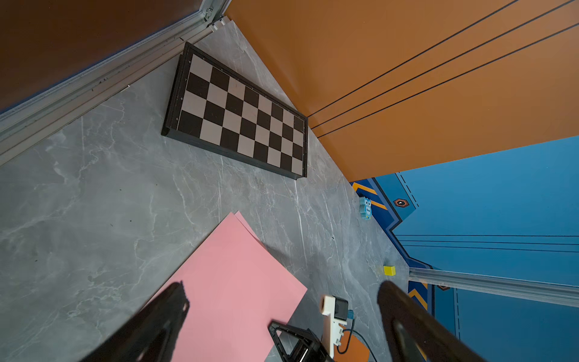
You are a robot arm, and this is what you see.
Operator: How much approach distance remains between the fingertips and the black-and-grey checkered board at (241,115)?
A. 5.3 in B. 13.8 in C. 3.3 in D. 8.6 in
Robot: B
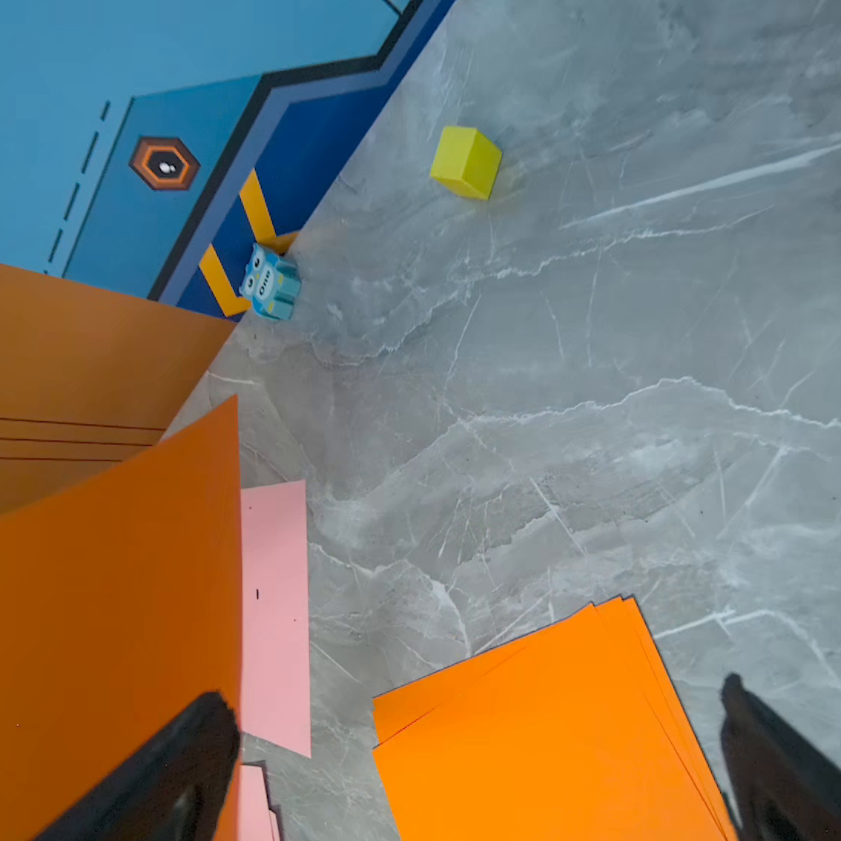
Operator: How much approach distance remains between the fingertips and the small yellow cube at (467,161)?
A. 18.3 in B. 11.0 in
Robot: B
